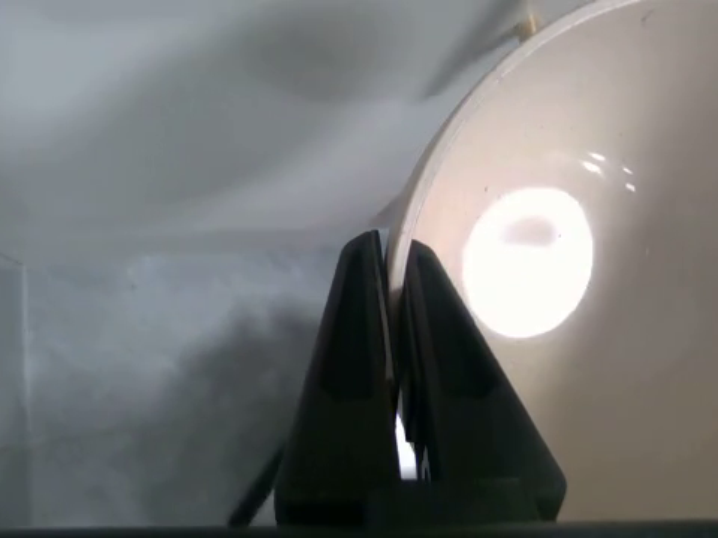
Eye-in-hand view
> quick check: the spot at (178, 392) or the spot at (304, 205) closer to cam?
The spot at (304, 205)
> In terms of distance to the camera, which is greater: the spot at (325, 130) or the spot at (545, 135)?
The spot at (325, 130)
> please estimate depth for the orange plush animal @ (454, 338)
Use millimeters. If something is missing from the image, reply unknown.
unknown
